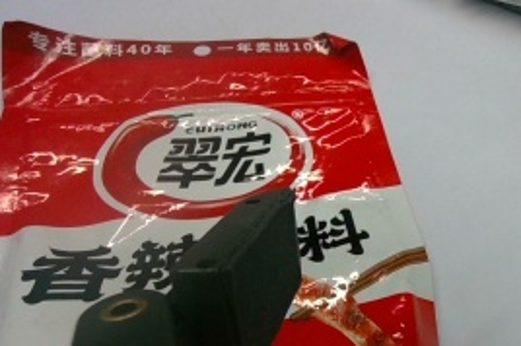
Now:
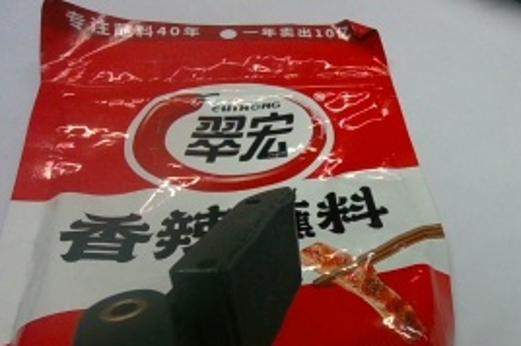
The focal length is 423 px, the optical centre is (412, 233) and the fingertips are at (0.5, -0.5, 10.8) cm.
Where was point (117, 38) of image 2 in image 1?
[85, 58]
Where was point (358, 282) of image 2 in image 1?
[338, 315]
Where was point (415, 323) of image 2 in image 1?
out of view
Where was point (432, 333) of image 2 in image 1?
out of view
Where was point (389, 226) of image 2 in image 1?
[370, 252]
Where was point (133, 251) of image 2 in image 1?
[100, 288]
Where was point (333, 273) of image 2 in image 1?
[311, 305]
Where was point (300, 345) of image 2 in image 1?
out of view
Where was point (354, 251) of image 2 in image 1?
[334, 281]
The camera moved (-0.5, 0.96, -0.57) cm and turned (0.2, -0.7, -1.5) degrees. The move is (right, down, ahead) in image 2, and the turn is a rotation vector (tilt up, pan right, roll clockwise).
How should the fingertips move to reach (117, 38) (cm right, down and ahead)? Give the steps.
Match in image 1: (85, 58)
Lens distortion: small
With the camera's turn undone = (85, 58) rotated by (-0.2, 0.7, 1.5) degrees = (98, 53)
Shift in x = 98 - 117 = -19 px
Pixels from centre = 98 - 412 = -314 px
Depth = (focal length · move right - pixels from centre · move ahead) / shift = (423 · (-0.5) - (-314) · (-0.57)) / (-19) = (-211.5 - 178.98) / (-19) = -390.48 / (-19) = 20.6 cm
Right of the camera ≈ -14.5 cm
Down from the camera ≈ -9.6 cm
Offset = (right, down, depth) - fingertips = (-14.5, -9.6, 20.6) - (0.5, -0.5, 10.8) = (-15.0, -9.1, 9.8) cm
Would closing now pinch that exact spot? no
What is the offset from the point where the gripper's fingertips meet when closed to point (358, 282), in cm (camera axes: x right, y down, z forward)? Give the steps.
Match in image 1: (338, 315)
Lens distortion: small
With the camera's turn undone = (338, 315) rotated by (-0.2, 0.7, 1.5) degrees = (341, 314)
Shift in y = 314 - 282 = 32 px
Pixels from centre = 314 - 233 = 81 px
Depth = (focal length · move down - pixels from centre · move ahead) / shift = (423 · 0.96 - 81 · (-0.57)) / 32 = (406.08 - (-46.17)) / 32 = 452.25 / 32 = 14.1 cm
Right of the camera = (x - centre x) · depth / focal length = (358 - 412) · 14.1 / 423 = -1.8 cm
Down from the camera = (y - centre y) · depth / focal length = (282 - 233) · 14.1 / 423 = 1.6 cm
Offset = (right, down, depth) - fingertips = (-1.8, 1.6, 14.1) - (0.5, -0.5, 10.8) = (-2.3, 2.1, 3.3) cm
Would closing now pinch that exact spot? no
